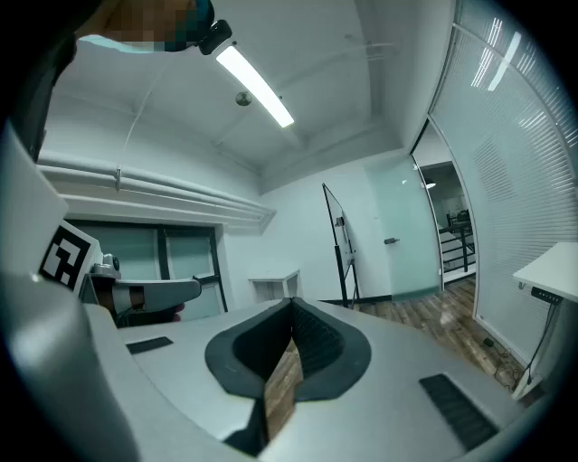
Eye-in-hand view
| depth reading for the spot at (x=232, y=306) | 2.07 m |
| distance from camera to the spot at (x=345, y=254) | 1.34 m |
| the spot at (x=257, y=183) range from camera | 3.19 m |
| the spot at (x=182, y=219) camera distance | 1.65 m |
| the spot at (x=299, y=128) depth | 2.39 m |
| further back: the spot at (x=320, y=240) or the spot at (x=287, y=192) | the spot at (x=287, y=192) |
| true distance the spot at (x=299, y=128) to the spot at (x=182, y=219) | 2.68 m |
